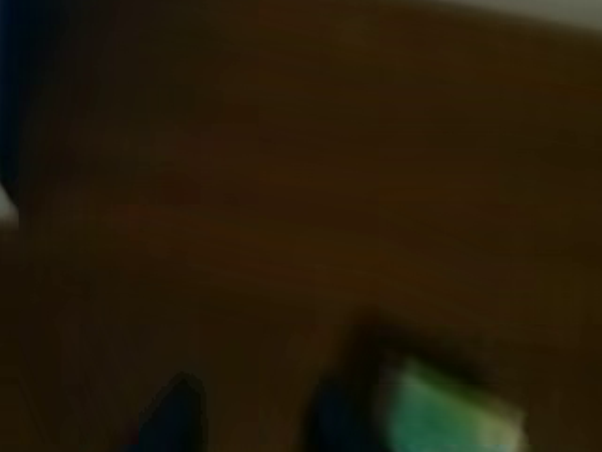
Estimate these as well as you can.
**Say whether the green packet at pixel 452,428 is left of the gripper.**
no

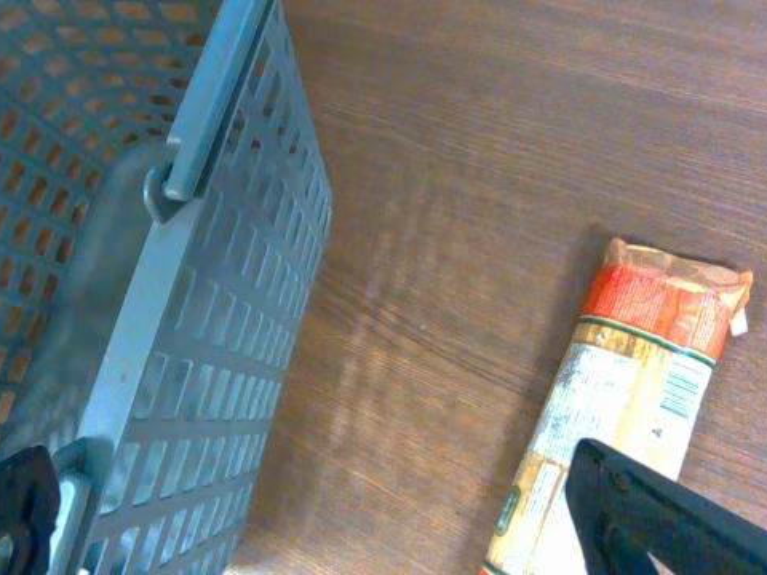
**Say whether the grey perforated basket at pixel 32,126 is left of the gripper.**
yes

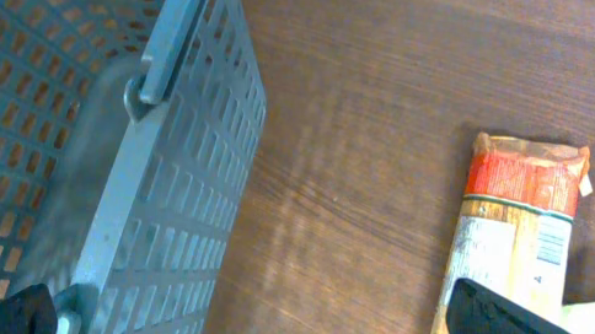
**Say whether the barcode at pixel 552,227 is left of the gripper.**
no

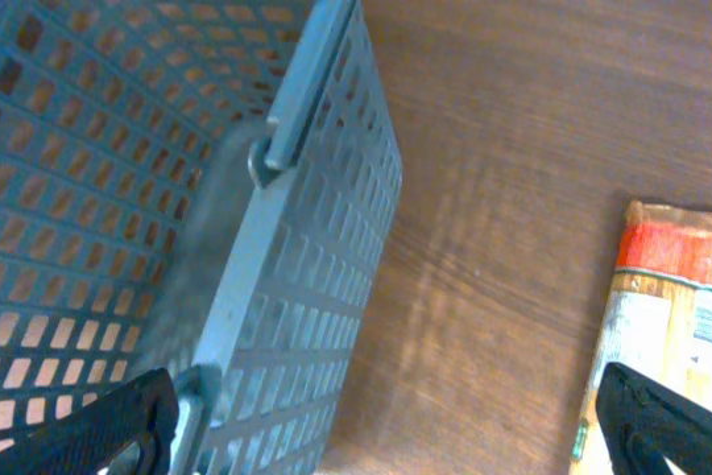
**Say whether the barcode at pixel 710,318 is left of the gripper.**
no

